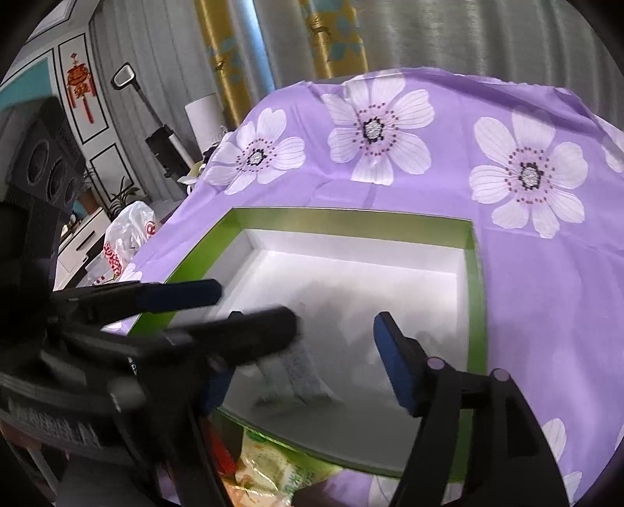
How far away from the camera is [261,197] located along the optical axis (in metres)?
0.422

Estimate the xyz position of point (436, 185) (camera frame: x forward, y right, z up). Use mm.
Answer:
(363, 214, 120)

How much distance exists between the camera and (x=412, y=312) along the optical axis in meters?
0.207

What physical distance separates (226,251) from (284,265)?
74 mm

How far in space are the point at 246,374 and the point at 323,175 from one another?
15.42 inches

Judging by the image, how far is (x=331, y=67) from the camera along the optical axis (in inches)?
25.68

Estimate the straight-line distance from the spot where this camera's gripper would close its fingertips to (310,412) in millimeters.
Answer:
94

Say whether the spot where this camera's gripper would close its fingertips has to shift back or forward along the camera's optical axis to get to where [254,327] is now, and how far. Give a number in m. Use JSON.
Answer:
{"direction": "back", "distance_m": 0.055}

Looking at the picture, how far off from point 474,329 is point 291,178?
413 millimetres

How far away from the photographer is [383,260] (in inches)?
9.85

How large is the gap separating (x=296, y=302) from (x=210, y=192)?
1.196ft

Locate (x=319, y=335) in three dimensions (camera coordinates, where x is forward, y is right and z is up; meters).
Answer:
(0.212, 0.006, -0.074)

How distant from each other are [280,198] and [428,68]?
357mm

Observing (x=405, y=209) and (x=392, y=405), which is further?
(x=405, y=209)

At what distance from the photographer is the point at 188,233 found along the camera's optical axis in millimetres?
399

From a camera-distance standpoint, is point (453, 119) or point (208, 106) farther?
point (208, 106)

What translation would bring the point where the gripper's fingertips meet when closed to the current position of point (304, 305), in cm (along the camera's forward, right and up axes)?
(11.2, -1.0, -1.6)

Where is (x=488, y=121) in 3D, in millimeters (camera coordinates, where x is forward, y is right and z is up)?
(270, 290, 222)

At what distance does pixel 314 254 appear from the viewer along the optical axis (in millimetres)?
285

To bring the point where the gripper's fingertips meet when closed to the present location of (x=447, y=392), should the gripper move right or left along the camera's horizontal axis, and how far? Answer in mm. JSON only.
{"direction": "right", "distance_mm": 39}

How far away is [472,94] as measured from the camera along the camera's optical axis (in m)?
0.265

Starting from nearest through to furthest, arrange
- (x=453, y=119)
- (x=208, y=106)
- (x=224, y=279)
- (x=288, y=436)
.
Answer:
(x=288, y=436) → (x=224, y=279) → (x=453, y=119) → (x=208, y=106)

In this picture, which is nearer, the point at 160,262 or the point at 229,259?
the point at 229,259

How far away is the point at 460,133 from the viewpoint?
0.308m

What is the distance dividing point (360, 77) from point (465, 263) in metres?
0.386

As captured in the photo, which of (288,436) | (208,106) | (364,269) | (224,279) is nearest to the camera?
(288,436)

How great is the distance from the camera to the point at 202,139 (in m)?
0.940
